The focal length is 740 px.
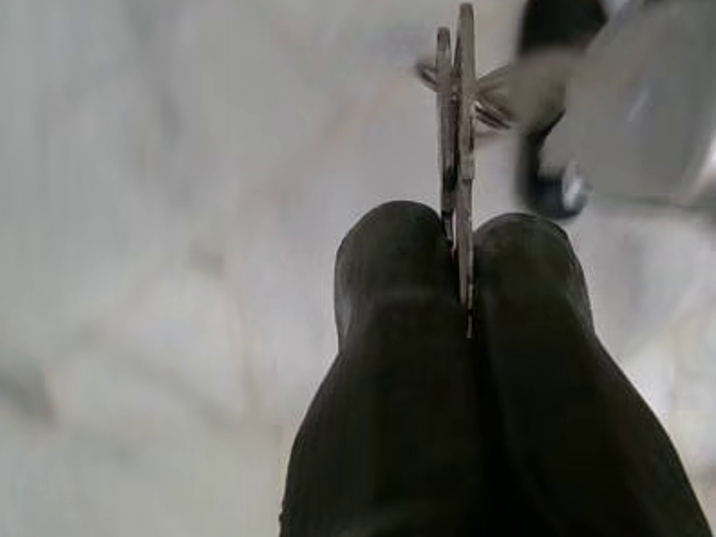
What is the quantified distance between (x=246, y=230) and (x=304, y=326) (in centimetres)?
10.2

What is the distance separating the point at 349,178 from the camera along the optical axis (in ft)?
2.06

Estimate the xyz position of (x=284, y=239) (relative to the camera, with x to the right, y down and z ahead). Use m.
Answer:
(-0.065, -0.026, 0.654)

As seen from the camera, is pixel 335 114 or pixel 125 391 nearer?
pixel 335 114

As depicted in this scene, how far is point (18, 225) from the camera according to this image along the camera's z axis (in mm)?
716

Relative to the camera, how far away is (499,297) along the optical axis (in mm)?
75

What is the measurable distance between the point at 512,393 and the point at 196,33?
620 mm

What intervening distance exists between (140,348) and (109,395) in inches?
2.67

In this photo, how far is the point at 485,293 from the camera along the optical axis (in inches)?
3.06

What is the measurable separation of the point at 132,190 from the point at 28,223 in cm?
12.0

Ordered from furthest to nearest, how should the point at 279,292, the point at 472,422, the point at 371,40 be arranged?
the point at 279,292 → the point at 371,40 → the point at 472,422

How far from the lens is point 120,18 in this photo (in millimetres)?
637

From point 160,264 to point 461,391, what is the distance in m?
0.65

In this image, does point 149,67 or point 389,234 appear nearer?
point 389,234

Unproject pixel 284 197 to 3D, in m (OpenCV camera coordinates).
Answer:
(-0.065, -0.062, 0.644)

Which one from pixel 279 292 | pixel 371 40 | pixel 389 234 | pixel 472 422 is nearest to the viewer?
pixel 472 422

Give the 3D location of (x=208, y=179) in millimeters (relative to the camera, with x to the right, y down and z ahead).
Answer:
(-134, -80, 656)

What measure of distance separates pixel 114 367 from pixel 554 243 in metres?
0.70

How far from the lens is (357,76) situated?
603mm

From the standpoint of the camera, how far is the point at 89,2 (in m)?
0.64

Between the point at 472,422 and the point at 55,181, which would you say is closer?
the point at 472,422

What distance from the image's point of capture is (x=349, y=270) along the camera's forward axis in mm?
87

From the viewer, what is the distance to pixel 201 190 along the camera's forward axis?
25.98 inches
